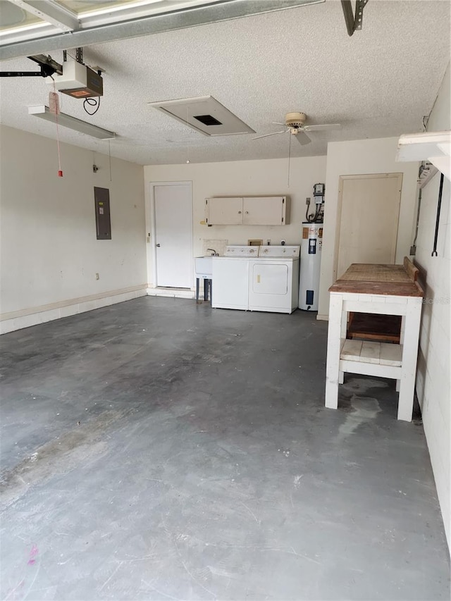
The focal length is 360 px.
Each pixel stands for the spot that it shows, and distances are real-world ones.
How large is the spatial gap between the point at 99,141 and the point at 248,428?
458 cm

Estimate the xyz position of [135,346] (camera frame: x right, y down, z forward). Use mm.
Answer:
(-1033, 527, 4168)

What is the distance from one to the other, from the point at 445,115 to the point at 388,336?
1.73 m

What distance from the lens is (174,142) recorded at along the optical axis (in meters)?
5.14

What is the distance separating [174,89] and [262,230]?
3595mm

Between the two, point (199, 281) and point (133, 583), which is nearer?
point (133, 583)

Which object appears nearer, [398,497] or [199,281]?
[398,497]

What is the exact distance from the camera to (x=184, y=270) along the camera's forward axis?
7258 mm

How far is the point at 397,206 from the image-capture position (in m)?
4.85

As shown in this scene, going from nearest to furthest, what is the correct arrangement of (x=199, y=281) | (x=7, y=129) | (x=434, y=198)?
(x=434, y=198)
(x=7, y=129)
(x=199, y=281)

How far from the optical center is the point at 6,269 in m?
4.60

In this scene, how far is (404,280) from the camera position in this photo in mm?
2980

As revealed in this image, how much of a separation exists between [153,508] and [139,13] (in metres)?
2.40

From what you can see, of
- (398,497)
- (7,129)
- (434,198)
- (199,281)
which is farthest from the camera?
(199,281)

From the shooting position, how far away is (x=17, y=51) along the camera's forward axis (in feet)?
6.73

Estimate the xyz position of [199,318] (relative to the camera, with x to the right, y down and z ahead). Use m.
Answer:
(-0.39, 0.28, 5.49)

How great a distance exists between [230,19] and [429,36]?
145cm

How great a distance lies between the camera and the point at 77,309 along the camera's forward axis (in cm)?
573

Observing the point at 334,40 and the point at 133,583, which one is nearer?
the point at 133,583

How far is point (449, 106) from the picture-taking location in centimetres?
246

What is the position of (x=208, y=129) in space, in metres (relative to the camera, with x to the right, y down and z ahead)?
(-0.21, -2.07, 4.40)

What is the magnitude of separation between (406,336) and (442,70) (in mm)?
2048

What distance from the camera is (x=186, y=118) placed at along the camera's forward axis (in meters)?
3.92
